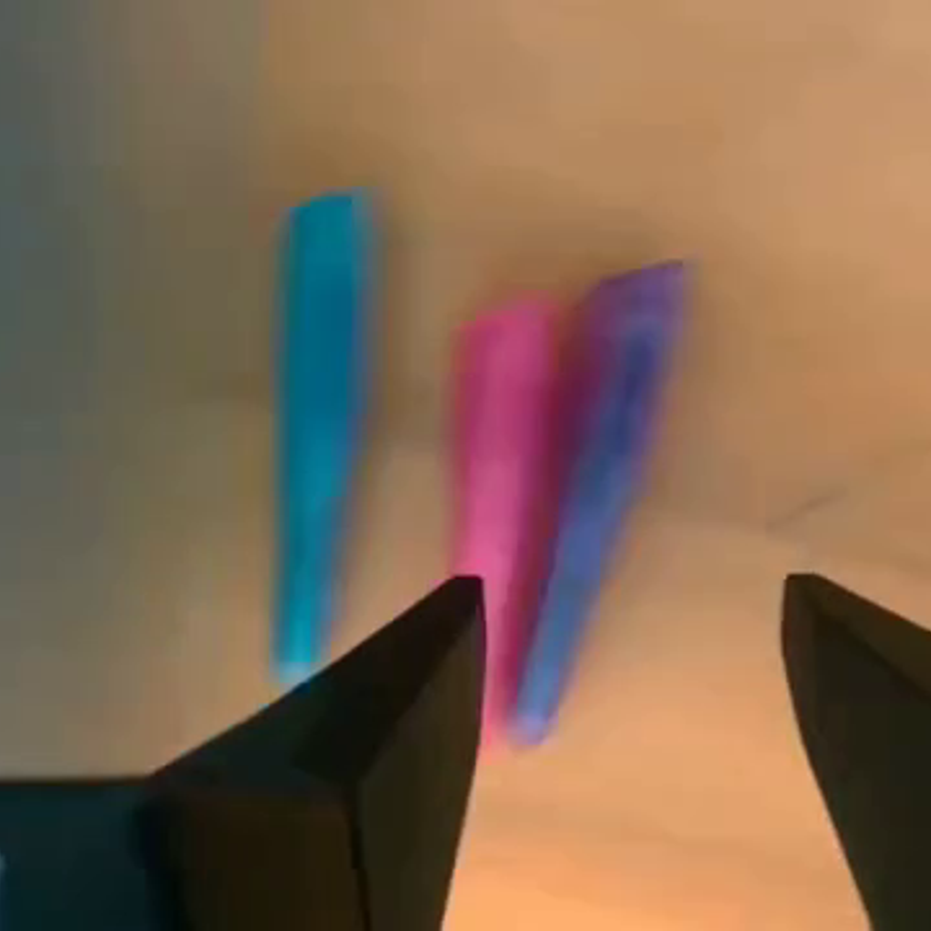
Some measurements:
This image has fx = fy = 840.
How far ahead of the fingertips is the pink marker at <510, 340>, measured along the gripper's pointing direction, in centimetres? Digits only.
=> 2.5
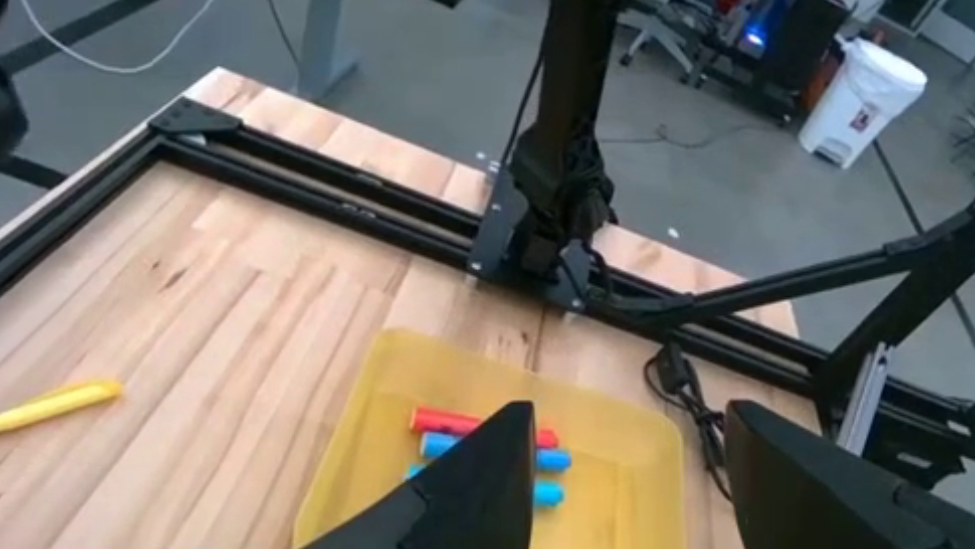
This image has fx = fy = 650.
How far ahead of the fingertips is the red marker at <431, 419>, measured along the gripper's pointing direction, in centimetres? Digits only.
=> 35.5
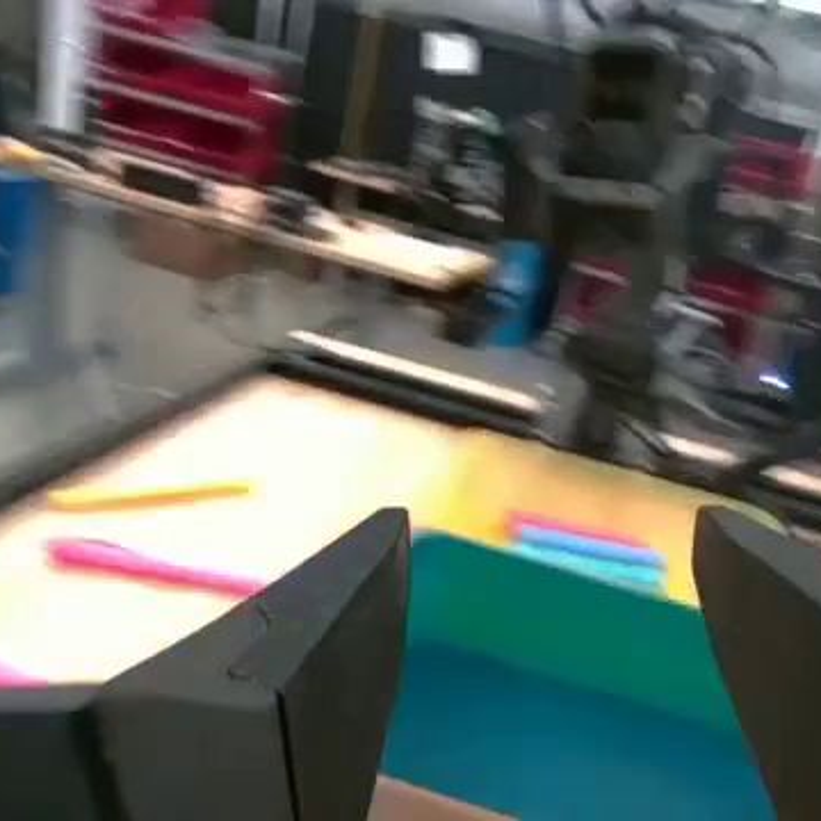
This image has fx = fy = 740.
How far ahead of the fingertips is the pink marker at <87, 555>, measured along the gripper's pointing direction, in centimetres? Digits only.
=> 28.6
